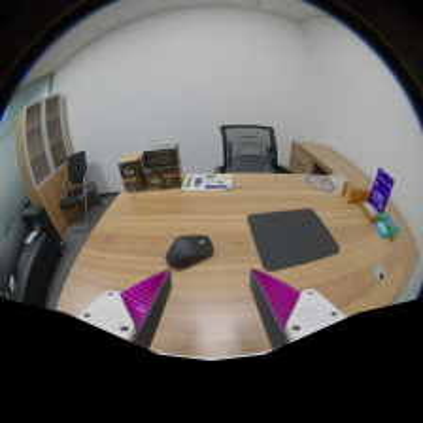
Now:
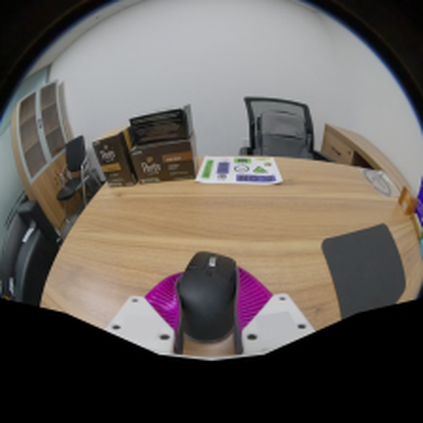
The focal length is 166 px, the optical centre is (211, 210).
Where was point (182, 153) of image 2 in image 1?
[174, 173]
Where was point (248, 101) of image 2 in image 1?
[223, 128]
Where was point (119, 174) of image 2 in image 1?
[135, 184]
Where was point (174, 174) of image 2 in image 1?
[169, 185]
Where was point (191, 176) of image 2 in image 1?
[179, 186]
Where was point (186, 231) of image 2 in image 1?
[176, 212]
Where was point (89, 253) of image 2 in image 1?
[120, 226]
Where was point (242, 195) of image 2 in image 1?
[207, 195]
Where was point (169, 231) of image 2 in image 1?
[167, 212]
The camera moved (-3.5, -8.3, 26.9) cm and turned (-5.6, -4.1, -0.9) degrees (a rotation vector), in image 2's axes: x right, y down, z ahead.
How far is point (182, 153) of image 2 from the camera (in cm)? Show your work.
In image 1: (174, 173)
Lens distortion: small
Corrected for the turn = (174, 173) rotated by (5.6, 4.1, 0.9) degrees = (186, 156)
Disparity in x = 186 − 182 = 4 px, too small to triangulate
Depth by eye ≈ 34.3 cm
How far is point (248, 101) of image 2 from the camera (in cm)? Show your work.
In image 1: (223, 128)
Lens distortion: too large to triangulate
Depth by eye ≈ 76.9 cm
